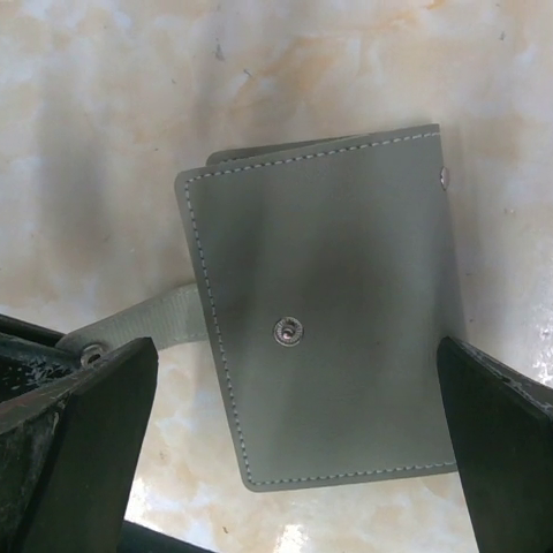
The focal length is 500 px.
Distance, please: fingertips to the grey card holder near (318, 227).
=> 3.6 cm
